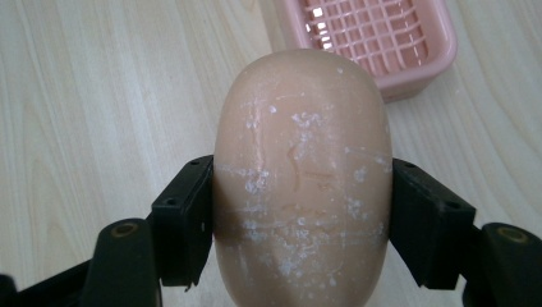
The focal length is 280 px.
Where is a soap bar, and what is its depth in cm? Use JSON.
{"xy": [302, 175], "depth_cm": 6.7}
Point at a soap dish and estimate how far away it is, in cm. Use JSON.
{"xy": [394, 35], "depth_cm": 16.5}
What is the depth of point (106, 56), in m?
0.193
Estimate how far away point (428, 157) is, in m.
0.173
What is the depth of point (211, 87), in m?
0.186
